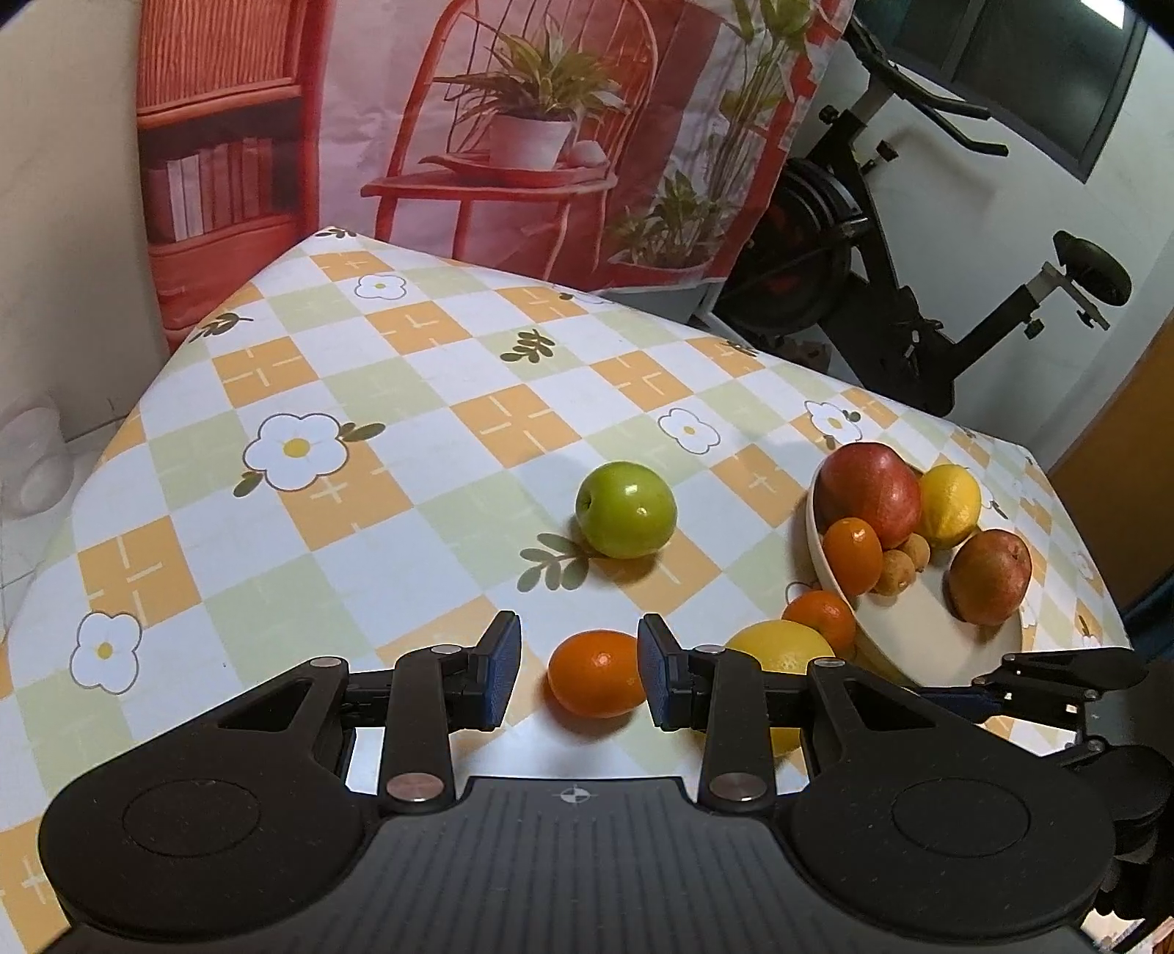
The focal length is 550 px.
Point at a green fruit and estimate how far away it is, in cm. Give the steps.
Location: (625, 508)
Opposite edges: (609, 463), (642, 555)
Span in the image = √((642 - 609)² + (555 - 463)²) = 98 px
Physical span ≈ 4.4 cm
Depth = focal length × physical span / span in the image = 550 × 4.4 / 98 = 24.7 cm
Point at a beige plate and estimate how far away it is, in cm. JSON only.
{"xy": [910, 637], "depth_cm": 27.7}
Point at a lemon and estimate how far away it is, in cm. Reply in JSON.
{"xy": [952, 494], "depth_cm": 30.4}
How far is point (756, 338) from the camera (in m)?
1.409
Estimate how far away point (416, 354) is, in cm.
32.6
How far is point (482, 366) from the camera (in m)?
0.335
